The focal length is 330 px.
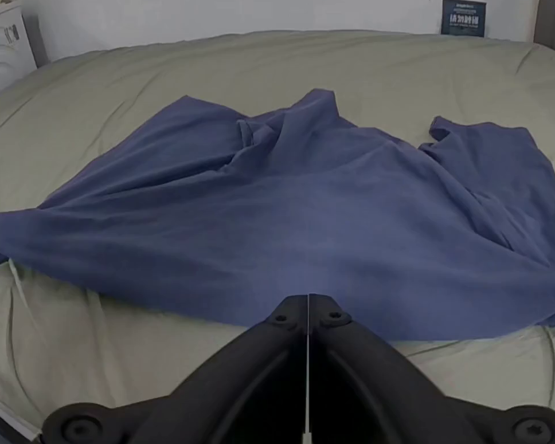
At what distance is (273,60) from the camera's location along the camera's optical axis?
2.325ft

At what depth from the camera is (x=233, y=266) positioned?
0.293 meters

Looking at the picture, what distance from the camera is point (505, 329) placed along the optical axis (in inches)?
8.20

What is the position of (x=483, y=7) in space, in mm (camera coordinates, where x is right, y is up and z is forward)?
(747, 752, 832)

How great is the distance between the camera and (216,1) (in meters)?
1.006

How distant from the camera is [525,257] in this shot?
23.5cm

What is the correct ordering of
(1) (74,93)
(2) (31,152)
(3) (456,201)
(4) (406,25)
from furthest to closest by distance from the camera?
(4) (406,25), (1) (74,93), (2) (31,152), (3) (456,201)

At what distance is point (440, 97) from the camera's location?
0.496m

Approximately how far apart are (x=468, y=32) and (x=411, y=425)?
1.310 meters

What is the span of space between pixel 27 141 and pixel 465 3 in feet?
4.555

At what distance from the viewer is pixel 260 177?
38.1 centimetres

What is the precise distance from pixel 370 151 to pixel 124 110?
492 millimetres

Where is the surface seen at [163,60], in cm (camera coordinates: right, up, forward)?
(-34.3, 45.1, 82.7)

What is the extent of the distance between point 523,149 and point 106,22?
153.5 cm

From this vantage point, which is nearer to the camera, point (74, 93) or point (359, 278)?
point (359, 278)

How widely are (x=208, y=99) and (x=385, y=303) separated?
48.8 centimetres

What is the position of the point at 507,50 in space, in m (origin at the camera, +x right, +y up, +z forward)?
(0.659, 0.469, 0.679)

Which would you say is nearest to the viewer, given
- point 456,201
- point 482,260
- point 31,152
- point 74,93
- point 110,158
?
point 482,260

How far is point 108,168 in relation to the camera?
1.327 ft

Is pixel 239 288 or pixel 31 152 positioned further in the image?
pixel 31 152

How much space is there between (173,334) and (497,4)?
1.354m

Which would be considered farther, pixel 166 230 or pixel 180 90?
pixel 180 90

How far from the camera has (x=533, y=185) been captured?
1.017 feet
